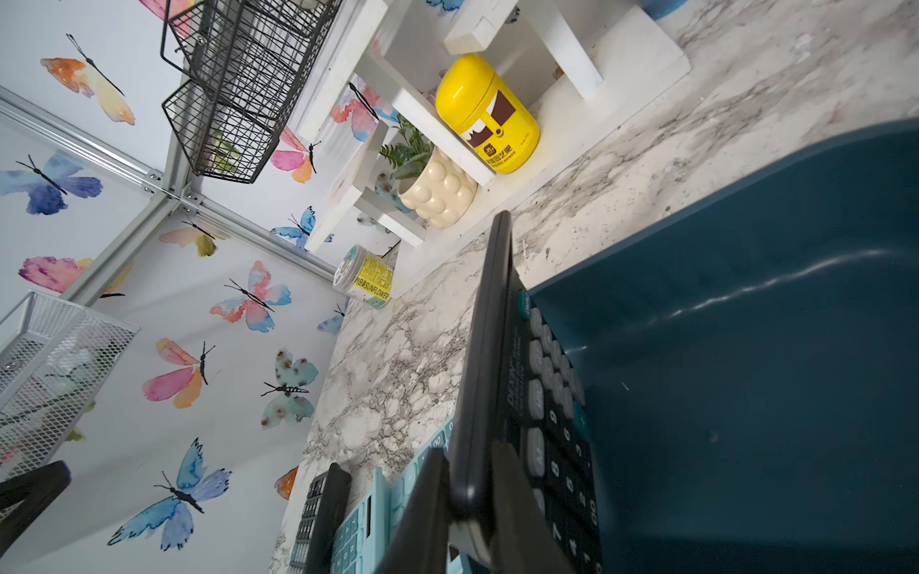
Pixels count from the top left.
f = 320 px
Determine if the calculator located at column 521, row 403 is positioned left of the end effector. No
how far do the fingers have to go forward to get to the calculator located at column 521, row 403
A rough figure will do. 2 cm
